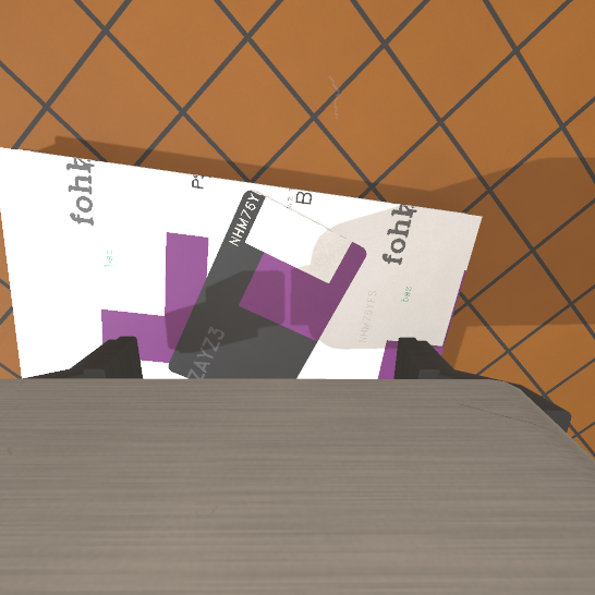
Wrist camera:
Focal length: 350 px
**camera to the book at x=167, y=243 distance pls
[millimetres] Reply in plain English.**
Seen from the camera, the book at x=167, y=243 lies at a depth of 139 mm.

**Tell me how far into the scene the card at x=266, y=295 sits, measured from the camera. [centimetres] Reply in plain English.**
In this image, the depth of the card at x=266, y=295 is roughly 14.6 cm.

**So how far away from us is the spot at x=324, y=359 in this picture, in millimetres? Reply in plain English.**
In this image, the depth of the spot at x=324, y=359 is roughly 158 mm.

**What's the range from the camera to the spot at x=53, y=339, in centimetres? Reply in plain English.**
The range from the camera to the spot at x=53, y=339 is 15.0 cm.

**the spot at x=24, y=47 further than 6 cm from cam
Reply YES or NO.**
YES.

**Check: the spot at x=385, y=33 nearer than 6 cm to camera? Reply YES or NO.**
NO.

